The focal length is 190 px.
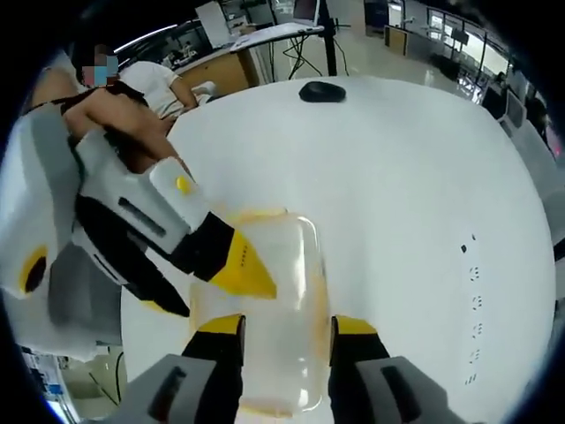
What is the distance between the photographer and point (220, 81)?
1.182 m

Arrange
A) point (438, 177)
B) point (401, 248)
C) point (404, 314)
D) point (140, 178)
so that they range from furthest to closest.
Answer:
1. point (438, 177)
2. point (401, 248)
3. point (404, 314)
4. point (140, 178)

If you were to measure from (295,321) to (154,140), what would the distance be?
0.693ft

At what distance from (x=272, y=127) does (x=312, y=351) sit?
36.2 centimetres

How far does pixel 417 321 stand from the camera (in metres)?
0.153

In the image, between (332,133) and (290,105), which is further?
(290,105)

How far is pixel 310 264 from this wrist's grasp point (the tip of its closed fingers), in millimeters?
84

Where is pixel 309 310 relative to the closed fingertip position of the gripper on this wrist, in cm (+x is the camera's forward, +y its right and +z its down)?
(6.1, 1.7, 3.9)

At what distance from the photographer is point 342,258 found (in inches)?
8.04

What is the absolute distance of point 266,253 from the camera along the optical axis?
0.225 metres

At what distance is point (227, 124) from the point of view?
35.9 cm

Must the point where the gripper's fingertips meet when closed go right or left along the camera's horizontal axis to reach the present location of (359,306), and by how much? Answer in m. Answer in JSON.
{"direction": "right", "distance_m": 0.072}

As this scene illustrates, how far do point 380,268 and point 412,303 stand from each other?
62 mm

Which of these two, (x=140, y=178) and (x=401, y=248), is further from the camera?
(x=401, y=248)

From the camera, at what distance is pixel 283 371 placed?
164 millimetres

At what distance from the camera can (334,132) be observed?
0.932 feet

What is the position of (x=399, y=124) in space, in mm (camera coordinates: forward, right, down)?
(271, 225, -199)

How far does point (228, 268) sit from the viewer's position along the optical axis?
0.081 m

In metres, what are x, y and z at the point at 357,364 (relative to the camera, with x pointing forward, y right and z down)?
(0.056, 0.030, 0.057)

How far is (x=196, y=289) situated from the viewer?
22.3 centimetres

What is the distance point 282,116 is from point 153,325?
1.482 ft

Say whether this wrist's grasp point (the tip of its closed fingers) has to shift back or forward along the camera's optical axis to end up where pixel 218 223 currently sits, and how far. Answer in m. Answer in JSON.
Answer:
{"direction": "back", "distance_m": 0.047}

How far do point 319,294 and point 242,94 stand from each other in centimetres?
52.1

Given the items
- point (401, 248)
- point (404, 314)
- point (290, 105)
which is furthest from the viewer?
point (290, 105)

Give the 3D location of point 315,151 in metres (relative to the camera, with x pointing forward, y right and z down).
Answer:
(0.274, 0.050, -0.117)

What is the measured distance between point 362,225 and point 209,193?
0.768 ft
